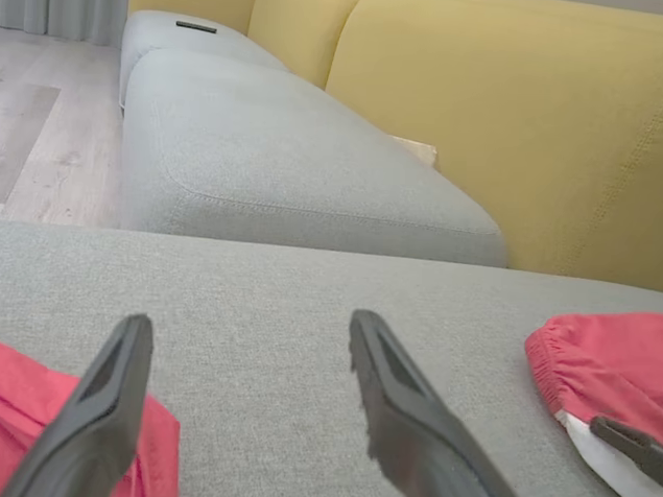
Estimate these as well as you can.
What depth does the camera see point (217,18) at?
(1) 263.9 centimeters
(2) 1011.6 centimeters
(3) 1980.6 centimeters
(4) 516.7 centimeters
(1)
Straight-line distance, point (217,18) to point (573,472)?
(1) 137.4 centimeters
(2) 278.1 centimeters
(2)
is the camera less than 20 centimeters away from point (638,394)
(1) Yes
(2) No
(2)
